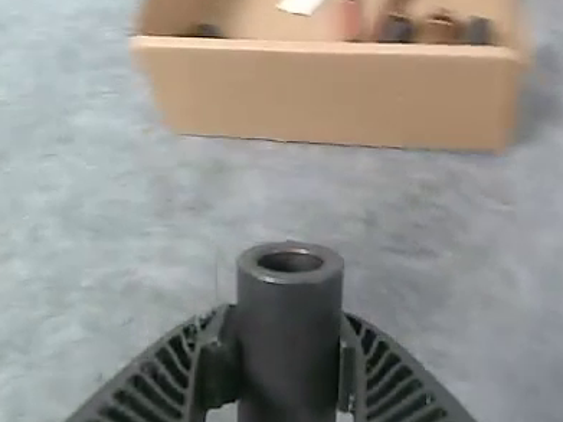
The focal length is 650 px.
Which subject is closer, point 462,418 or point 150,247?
point 462,418

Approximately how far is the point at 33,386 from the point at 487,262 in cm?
21.5

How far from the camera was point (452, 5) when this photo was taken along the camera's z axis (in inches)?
15.66

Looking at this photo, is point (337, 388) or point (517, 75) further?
point (517, 75)

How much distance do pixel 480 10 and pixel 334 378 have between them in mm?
328

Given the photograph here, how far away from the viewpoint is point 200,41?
0.32 metres

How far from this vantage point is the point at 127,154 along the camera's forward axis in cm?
37.4

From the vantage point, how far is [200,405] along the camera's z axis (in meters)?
0.11

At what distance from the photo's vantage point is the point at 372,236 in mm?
315

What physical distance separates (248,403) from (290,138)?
244 millimetres

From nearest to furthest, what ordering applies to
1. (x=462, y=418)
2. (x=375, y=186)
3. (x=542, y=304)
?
(x=462, y=418), (x=542, y=304), (x=375, y=186)

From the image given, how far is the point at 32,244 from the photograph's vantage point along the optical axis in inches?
13.71

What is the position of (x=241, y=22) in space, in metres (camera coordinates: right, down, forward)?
(-0.025, -0.121, 0.420)

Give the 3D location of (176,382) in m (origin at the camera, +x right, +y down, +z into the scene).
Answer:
(-0.017, 0.029, 0.109)

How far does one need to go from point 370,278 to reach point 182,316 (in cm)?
9.1

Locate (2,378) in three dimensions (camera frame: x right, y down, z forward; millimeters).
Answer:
(-128, 77, 307)

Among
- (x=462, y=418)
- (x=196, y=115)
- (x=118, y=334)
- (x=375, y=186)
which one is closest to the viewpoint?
(x=462, y=418)

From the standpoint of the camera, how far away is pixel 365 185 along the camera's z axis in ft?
1.10

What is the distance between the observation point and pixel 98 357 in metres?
0.30

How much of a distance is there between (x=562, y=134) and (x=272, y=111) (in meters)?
0.15

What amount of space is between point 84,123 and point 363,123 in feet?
0.56

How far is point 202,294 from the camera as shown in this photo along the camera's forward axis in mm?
314

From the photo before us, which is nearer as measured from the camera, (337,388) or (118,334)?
(337,388)
